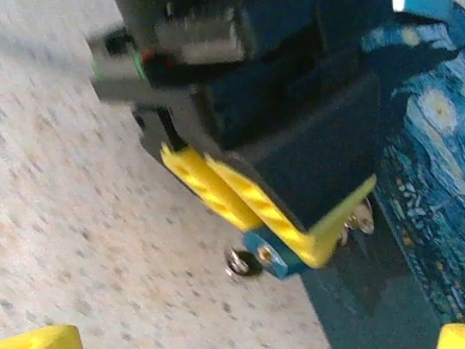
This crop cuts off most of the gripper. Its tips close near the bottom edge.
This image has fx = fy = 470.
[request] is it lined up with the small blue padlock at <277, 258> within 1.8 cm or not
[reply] no
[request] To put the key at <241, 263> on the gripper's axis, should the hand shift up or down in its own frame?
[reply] To aim directly at the key at <241, 263>, the end effector must shift, in its own frame, down.
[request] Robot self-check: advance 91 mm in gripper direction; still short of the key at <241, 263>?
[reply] yes
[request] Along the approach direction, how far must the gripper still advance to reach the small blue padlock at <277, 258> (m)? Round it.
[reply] The along-axis distance from the fingertips to the small blue padlock at <277, 258> works out to 0.07 m.
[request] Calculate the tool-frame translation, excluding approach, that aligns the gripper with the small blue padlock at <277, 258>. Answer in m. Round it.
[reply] The sideways and vertical offset from the gripper's axis to the small blue padlock at <277, 258> is 0.01 m right and 0.03 m down.
